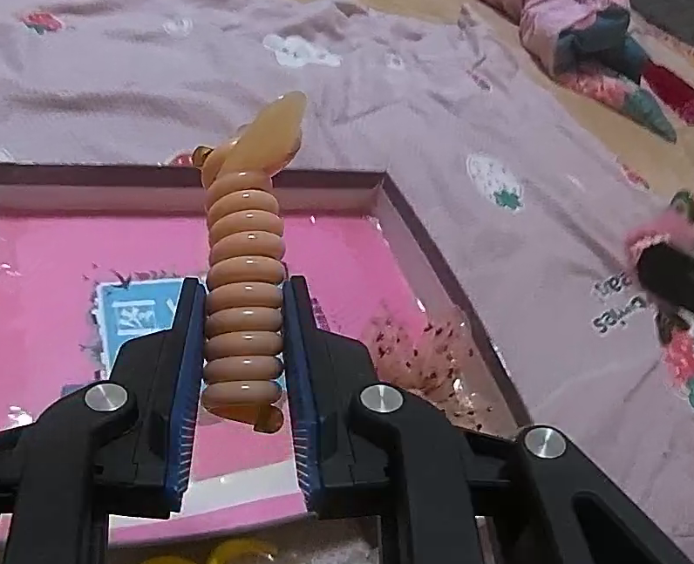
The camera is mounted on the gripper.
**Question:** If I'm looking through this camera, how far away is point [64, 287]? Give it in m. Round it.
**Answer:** The depth is 0.28 meters.

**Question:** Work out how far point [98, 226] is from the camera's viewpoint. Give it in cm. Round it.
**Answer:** 32 centimeters.

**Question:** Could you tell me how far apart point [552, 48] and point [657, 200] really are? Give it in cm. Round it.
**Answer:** Straight line: 39 centimeters.

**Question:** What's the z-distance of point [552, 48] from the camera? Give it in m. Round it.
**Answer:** That's 0.85 meters.

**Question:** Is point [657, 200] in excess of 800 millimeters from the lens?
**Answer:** No

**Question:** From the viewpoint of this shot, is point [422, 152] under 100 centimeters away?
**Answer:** Yes

